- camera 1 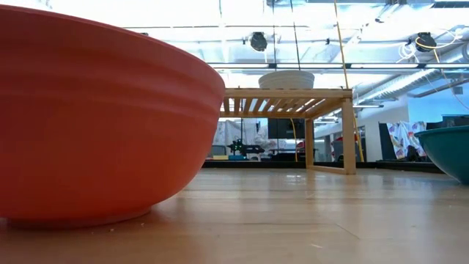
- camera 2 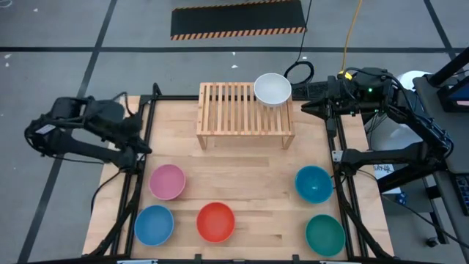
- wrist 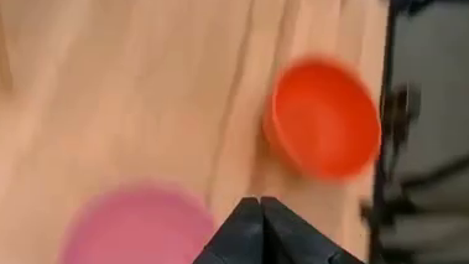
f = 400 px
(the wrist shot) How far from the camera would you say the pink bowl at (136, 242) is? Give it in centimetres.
Its depth is about 37.7 centimetres.

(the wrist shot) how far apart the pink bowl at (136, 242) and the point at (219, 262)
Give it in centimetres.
Somewhere around 33.5 centimetres.

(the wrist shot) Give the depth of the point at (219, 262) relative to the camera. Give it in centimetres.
The point at (219, 262) sits about 6.6 centimetres away.

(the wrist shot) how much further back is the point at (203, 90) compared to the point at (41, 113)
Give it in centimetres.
8.4 centimetres farther.

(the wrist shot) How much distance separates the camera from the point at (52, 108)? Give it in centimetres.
40.1 centimetres from the camera.

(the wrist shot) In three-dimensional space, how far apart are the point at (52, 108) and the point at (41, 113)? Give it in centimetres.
Roughly 1.2 centimetres.

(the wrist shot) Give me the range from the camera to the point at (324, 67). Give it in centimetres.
Approximately 48.8 centimetres.

